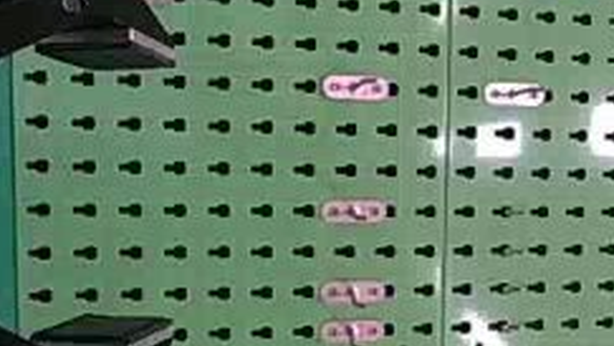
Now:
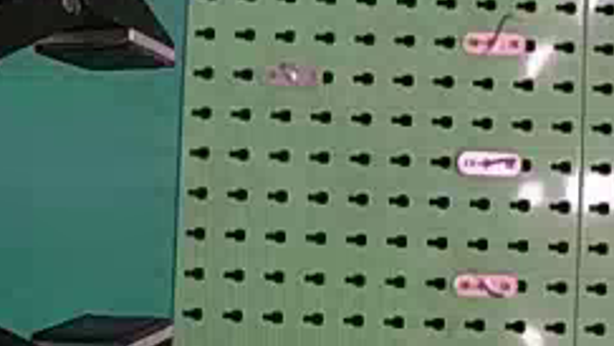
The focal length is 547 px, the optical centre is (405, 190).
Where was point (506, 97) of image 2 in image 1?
[372, 19]
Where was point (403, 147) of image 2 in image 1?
[264, 71]
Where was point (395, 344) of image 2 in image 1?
[264, 274]
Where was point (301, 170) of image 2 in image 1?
[155, 94]
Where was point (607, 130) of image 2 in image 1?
[473, 53]
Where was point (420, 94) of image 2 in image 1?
[282, 15]
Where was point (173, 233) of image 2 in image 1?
[10, 166]
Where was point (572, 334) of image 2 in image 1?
[441, 256]
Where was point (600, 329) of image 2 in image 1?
[467, 250]
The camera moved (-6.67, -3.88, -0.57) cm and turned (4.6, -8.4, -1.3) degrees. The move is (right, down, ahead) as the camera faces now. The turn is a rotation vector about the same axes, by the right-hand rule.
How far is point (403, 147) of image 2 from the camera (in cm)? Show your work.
In image 1: (264, 71)
Lens distortion: small
Without the rotation = (264, 71) rotated by (-4.6, 8.4, 1.3) degrees = (350, 117)
Parallax in x = 350 − 403 = -53 px
Pixels from centre = 350 − 405 = -55 px
Depth = (focal length × move right − pixels from centre × move ahead) ÷ parallax = (547 × (-6.67) − (-55) × (-0.57)) ÷ (-53) = (-3648.49 − 31.35) ÷ (-53) = -3679.84 ÷ (-53) = 69.4 cm
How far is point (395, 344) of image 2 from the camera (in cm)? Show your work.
In image 1: (264, 274)
Lens distortion: small
Without the rotation = (264, 274) rotated by (-4.6, 8.4, 1.3) degrees = (343, 314)
Parallax in x = 343 − 395 = -52 px
Pixels from centre = 343 − 405 = -62 px
Depth = (focal length × move right − pixels from centre × move ahead) ÷ parallax = (547 × (-6.67) − (-62) × (-0.57)) ÷ (-52) = (-3648.49 − 35.34) ÷ (-52) = -3683.83 ÷ (-52) = 70.8 cm
